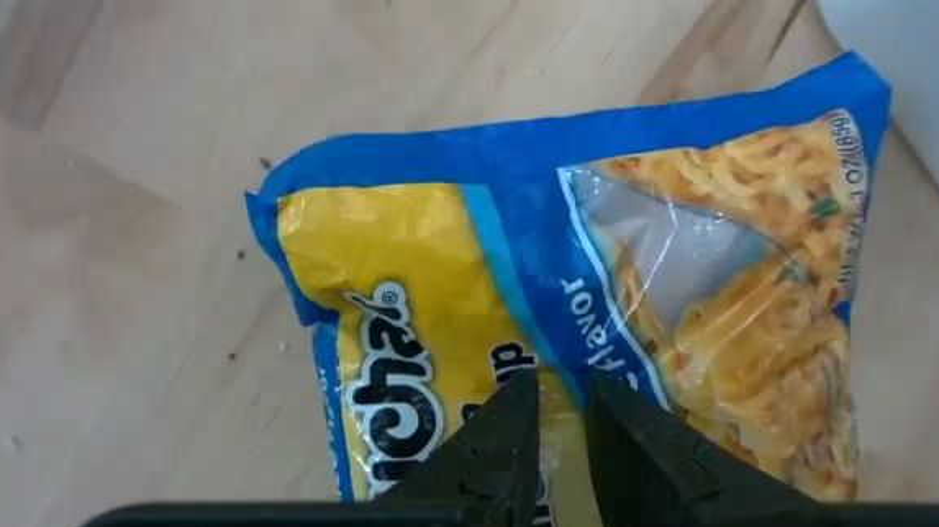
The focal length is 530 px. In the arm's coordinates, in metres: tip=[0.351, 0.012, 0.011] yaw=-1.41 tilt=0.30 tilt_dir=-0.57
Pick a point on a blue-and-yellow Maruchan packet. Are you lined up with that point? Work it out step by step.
Blue-and-yellow Maruchan packet: pixel (707, 329)
Where the gripper would land: (563, 392)
Gap right in the picture ≈ 0.022 m
Gap up in the picture ≈ 0.015 m
Picture right, in the arm's axes = (cos(yaw), sin(yaw)) = (cos(-1.41), sin(-1.41)) = (0.160, -0.987)
Picture up, in the arm's axes = (-sin(yaw), cos(yaw)) = (0.987, 0.160)
Move = gap right × picture right + gap up × picture up = 0.022 × (0.160, -0.987) + 0.015 × (0.987, 0.160) = (0.018, -0.019) m
Goal = tip + move = (0.351, 0.012) + (0.018, -0.019) = (0.369, -0.007) m
Length of the move = √(0.018² + (-0.019)²) = 0.026 m
Lined up (within 0.02 m)? 0.026 ≥ 0.02, so no
